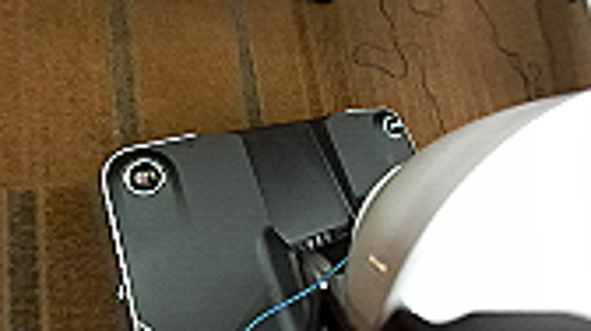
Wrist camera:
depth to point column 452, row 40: 1.473 m
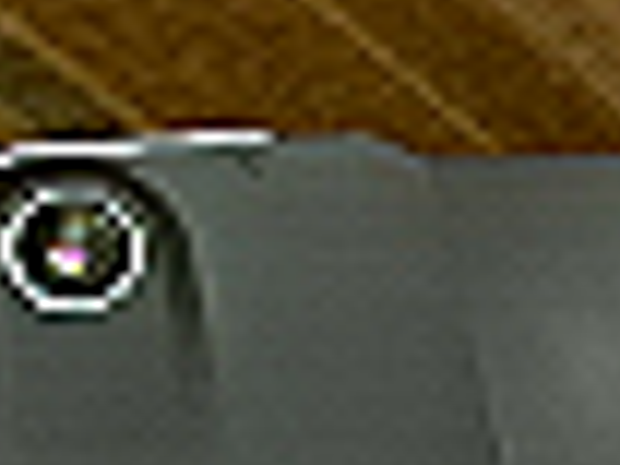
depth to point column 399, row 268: 0.545 m
